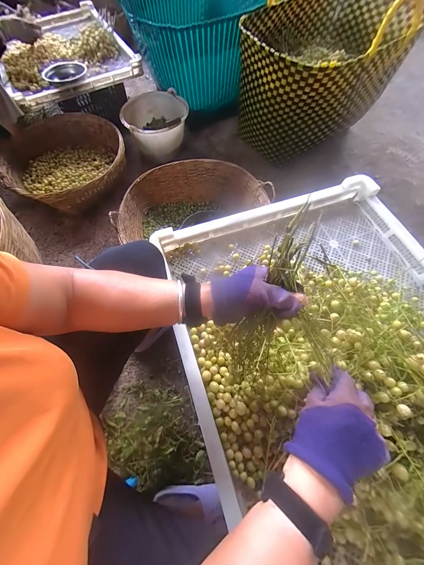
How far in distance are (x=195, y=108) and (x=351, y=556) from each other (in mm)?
1422

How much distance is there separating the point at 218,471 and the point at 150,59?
4.725ft

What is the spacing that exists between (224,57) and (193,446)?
4.632 feet

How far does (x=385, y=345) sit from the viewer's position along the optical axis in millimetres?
386

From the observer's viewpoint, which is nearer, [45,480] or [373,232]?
[45,480]

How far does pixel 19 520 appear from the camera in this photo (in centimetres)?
16.5

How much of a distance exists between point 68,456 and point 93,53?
58.66 inches

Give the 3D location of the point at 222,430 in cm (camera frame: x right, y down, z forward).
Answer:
(1.3, 25.1, 42.4)

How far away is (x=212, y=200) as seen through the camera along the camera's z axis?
0.975 metres

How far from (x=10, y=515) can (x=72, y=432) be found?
77mm

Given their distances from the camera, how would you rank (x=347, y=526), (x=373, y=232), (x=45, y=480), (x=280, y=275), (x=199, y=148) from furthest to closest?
(x=199, y=148) → (x=373, y=232) → (x=347, y=526) → (x=280, y=275) → (x=45, y=480)

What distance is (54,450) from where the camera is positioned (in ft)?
0.683

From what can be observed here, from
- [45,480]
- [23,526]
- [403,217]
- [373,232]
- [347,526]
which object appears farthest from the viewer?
[403,217]

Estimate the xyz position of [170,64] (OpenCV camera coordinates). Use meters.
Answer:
(-0.186, -0.952, 0.890)

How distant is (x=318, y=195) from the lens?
0.598 meters

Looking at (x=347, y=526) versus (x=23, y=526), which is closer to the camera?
(x=23, y=526)

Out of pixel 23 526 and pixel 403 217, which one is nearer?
pixel 23 526

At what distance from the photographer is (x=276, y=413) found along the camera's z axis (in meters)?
0.400

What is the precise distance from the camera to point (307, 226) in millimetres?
602

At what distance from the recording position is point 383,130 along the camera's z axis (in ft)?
3.967

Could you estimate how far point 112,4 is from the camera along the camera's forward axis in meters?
1.252

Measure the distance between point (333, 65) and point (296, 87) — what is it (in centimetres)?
11.2

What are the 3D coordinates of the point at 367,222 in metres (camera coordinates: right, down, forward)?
(0.394, -0.162, 0.613)
